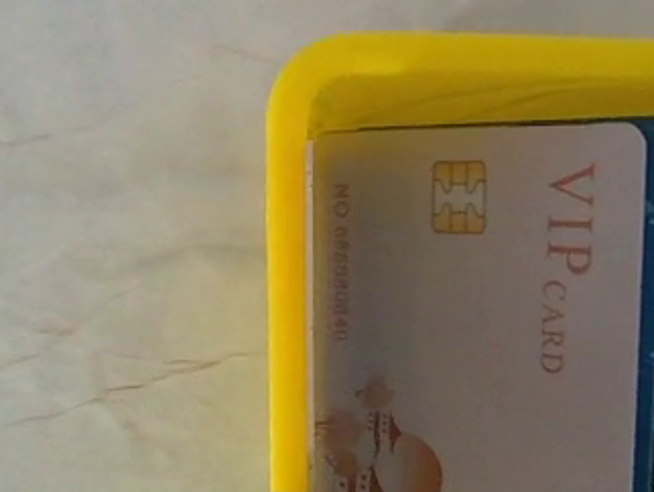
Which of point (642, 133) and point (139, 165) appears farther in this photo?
point (139, 165)

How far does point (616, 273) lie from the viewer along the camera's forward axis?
0.104 m

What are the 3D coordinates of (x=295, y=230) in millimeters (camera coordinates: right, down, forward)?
(-4, -2, 105)

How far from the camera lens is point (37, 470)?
0.142 m

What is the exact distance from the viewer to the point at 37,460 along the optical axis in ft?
0.466

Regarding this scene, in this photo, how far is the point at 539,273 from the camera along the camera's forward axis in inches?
4.13

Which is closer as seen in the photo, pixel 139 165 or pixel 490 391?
pixel 490 391

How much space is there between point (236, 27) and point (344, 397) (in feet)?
0.223

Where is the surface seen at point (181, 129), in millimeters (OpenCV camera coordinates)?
(-25, -20, 139)

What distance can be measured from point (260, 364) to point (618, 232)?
0.225ft

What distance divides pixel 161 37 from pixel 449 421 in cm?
8.0

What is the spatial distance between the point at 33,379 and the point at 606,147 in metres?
0.102

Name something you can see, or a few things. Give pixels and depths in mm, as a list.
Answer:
- yellow tray (577, 70): 115 mm

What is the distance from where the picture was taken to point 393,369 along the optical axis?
109mm

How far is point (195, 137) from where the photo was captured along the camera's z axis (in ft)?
0.457

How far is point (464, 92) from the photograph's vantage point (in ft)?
0.377

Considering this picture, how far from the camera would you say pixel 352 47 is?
0.109 metres
